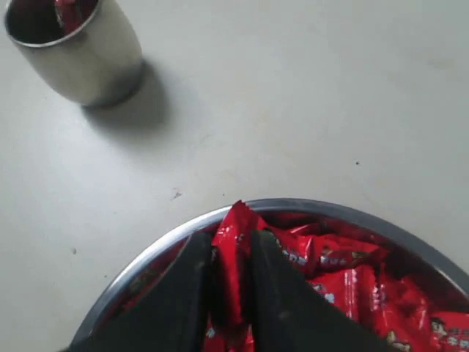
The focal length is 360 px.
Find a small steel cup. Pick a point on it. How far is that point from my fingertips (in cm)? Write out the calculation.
Where the fingertips would meet: pixel (231, 256), depth ≈ 12.0 cm
Small steel cup: pixel (90, 65), depth ≈ 23.9 cm
Ahead = object depth − fingertip depth = 23.9 − 12.0 = 11.9 cm
Right of the fingertips ≈ -9.3 cm
Down from the fingertips ≈ -9.4 cm
Total distance = √(ahead² + right² + down²) = √(11.9² + (-9.3)² + (-9.4)²) = 17.8 cm
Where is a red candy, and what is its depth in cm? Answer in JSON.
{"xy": [335, 286], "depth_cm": 17.8}
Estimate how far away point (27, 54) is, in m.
0.228
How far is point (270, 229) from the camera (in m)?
0.187
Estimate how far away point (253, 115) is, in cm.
26.4
